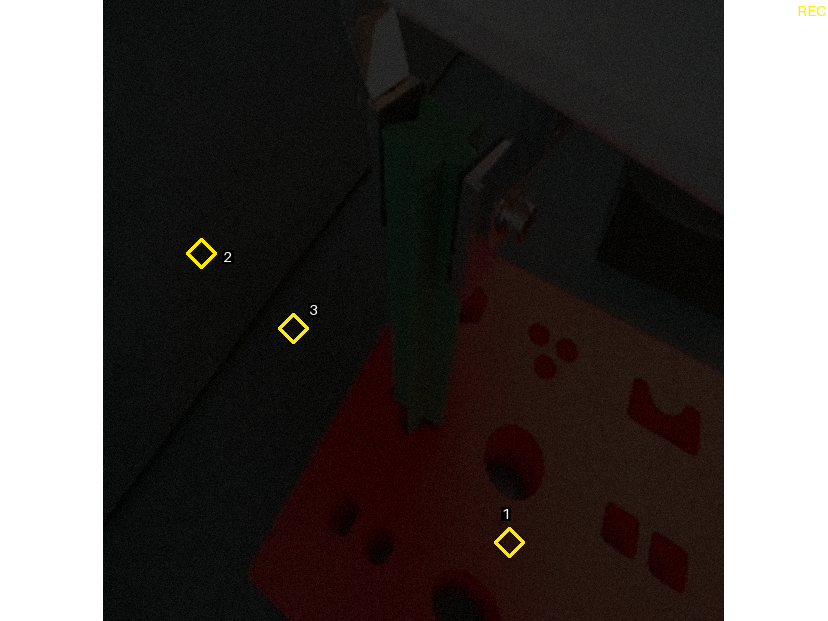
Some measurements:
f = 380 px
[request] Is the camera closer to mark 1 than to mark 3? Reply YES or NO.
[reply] YES
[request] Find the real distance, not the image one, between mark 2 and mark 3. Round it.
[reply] approx 9 cm
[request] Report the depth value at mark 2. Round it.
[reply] It's roughly 31 cm from the lens.
